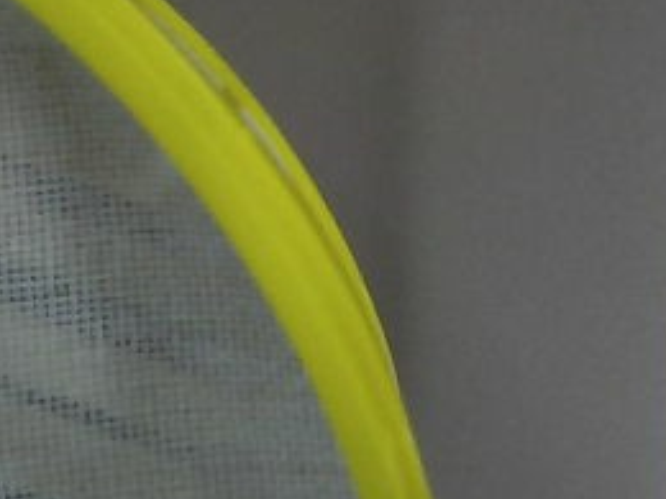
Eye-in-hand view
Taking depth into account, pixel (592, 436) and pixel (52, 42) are 5.2 inches apart.
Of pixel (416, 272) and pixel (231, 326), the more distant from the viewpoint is pixel (416, 272).
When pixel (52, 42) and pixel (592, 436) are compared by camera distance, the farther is pixel (592, 436).
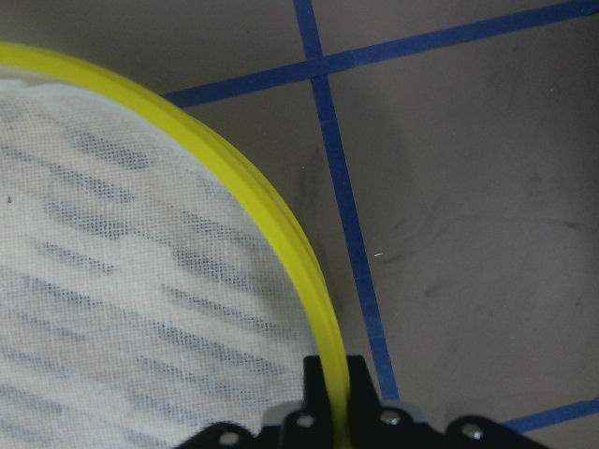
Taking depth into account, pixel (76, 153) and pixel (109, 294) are 2.2 inches apart.
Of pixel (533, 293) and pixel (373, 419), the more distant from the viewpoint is pixel (533, 293).
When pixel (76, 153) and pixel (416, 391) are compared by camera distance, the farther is pixel (416, 391).
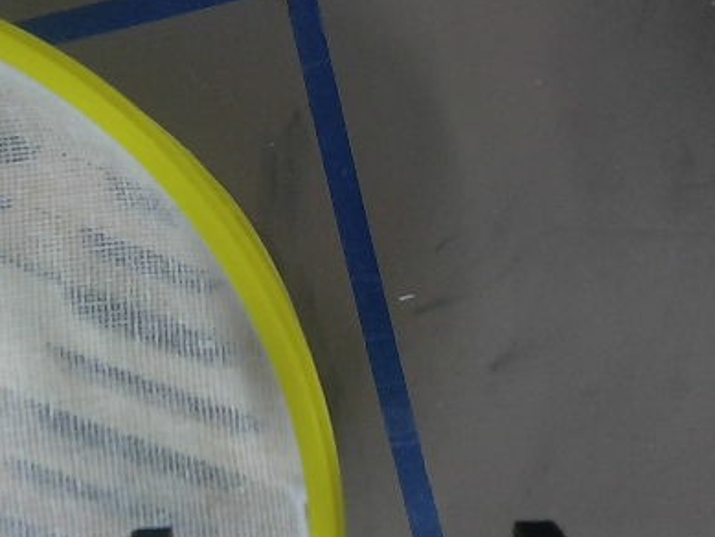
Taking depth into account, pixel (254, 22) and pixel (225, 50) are 0.5 inches apart.
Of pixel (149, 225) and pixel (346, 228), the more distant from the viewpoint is pixel (346, 228).
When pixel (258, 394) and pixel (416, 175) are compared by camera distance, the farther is pixel (416, 175).
